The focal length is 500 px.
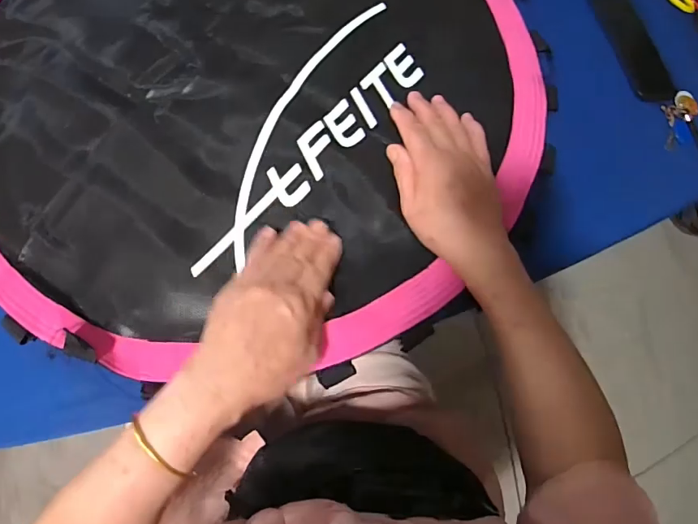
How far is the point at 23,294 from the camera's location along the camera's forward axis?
1.315ft

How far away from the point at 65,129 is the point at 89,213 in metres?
0.11

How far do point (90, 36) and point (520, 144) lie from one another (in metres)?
0.51

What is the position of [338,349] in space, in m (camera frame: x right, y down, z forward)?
(-0.007, 0.071, 0.406)

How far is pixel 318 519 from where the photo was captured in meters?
0.32

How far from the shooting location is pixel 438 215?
1.391 ft

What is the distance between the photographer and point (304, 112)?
48.2 centimetres

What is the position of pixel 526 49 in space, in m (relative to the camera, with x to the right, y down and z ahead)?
(0.217, -0.234, 0.516)

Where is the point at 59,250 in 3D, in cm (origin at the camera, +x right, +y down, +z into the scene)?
(-27.8, -1.0, 42.6)

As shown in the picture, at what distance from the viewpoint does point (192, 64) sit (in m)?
0.50

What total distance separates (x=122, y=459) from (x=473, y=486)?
313 millimetres

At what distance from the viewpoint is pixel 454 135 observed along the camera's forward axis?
18.09 inches

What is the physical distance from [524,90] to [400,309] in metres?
0.28

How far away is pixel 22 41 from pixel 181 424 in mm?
524

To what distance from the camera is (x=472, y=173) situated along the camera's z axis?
1.425 feet

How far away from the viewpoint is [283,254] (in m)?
0.42

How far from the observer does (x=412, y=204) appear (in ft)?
1.45

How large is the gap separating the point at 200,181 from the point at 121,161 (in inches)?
3.47
